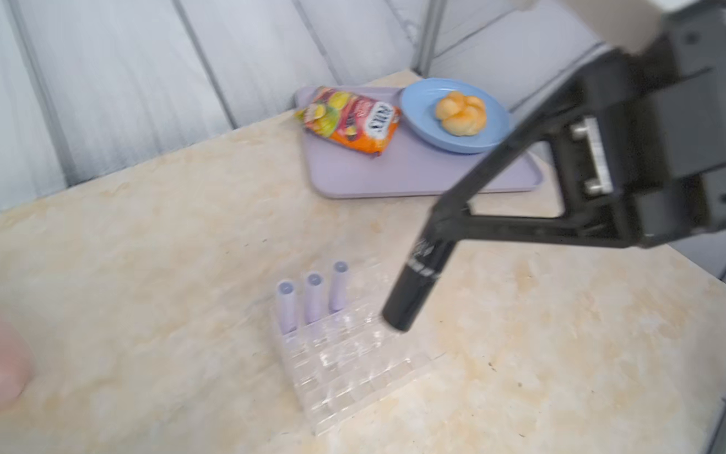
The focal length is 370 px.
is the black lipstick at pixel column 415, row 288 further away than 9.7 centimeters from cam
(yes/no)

yes

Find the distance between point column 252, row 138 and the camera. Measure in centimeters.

About 57.6 centimeters from the camera.

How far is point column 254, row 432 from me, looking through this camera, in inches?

Approximately 12.0 inches.

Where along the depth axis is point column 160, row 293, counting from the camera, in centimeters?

Around 38.1 centimeters.

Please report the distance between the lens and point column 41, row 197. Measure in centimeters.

I'd say 44.6 centimeters.

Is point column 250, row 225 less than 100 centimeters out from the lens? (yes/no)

yes

